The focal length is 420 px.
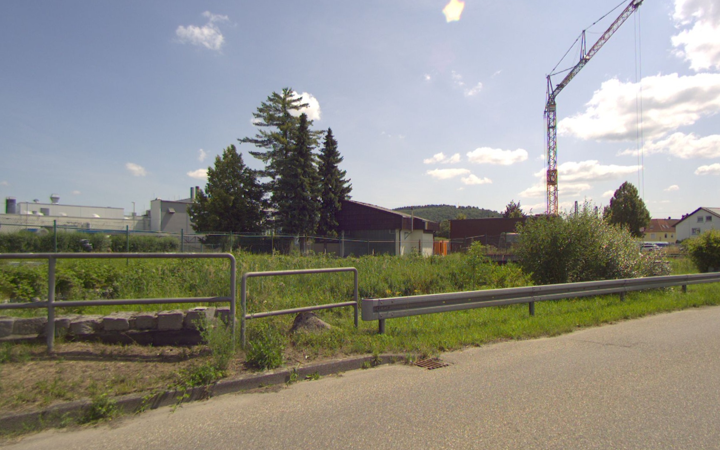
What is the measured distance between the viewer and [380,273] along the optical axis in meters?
22.1

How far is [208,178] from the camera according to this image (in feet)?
157

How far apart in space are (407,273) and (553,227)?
11431 mm

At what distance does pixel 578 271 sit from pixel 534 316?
176 inches

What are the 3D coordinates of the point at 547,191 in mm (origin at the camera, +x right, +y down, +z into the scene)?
(32407, -5609, 73577)

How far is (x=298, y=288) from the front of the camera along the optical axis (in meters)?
18.6

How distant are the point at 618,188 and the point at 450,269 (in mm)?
56577

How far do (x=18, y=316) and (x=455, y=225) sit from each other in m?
48.9

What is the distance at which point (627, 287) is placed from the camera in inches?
502

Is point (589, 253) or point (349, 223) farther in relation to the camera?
point (349, 223)

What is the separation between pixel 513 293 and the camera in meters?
8.42

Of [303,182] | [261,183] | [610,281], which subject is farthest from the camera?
[261,183]

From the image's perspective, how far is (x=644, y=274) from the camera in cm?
1190

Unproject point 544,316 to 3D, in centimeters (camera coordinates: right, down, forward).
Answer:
(361, 172, 826)

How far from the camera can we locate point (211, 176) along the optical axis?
4615 centimetres

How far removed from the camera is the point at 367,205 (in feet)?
141

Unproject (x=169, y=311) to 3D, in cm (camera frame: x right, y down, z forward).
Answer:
(-662, 288, 1428)

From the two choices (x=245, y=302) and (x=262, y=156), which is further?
(x=262, y=156)

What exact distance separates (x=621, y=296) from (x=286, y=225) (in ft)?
109

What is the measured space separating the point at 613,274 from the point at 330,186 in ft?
113

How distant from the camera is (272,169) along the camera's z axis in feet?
155

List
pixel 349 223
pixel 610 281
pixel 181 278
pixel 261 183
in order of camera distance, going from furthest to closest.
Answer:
pixel 261 183 → pixel 349 223 → pixel 181 278 → pixel 610 281

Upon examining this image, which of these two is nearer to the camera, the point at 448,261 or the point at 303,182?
the point at 448,261
